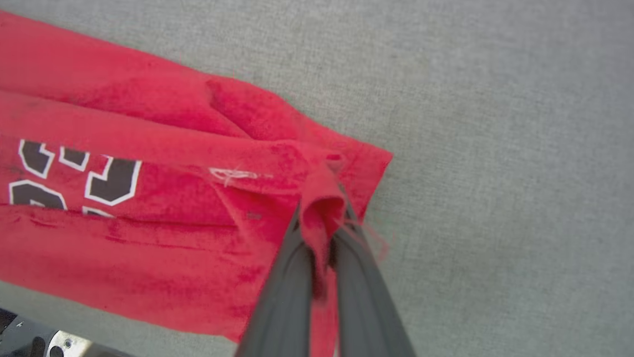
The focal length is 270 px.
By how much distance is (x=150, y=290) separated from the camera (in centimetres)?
16.2

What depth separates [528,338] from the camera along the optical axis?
164 millimetres

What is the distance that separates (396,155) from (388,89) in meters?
0.039

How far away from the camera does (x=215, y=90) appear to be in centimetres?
15.3

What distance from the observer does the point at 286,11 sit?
0.160 m

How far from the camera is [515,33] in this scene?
161mm

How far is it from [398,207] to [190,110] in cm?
13.1

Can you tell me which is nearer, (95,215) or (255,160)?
(255,160)

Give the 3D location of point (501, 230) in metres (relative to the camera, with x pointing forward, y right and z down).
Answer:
(0.161, 0.111, 0.031)

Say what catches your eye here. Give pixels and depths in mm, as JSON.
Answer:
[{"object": "garment", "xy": [132, 199], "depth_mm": 162}]

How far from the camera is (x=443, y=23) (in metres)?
0.161

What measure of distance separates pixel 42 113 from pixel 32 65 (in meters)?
0.036

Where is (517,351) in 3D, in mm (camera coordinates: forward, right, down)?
(165, 126, 108)

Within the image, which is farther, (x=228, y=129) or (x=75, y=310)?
(x=75, y=310)

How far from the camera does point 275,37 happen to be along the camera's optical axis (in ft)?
0.524

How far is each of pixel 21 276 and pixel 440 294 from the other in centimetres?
26.3

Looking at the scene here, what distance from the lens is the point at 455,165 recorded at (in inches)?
6.32
